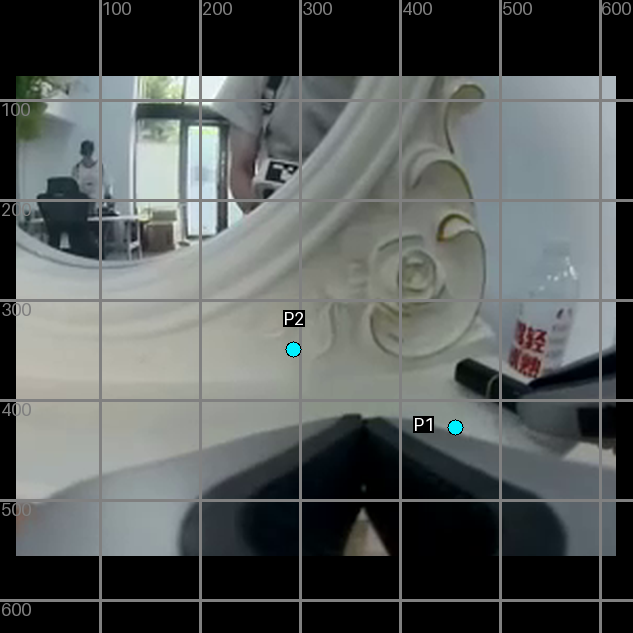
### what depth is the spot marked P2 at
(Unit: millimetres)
266 mm

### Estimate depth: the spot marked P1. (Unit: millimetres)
219 mm

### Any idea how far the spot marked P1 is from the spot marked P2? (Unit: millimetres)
140 mm

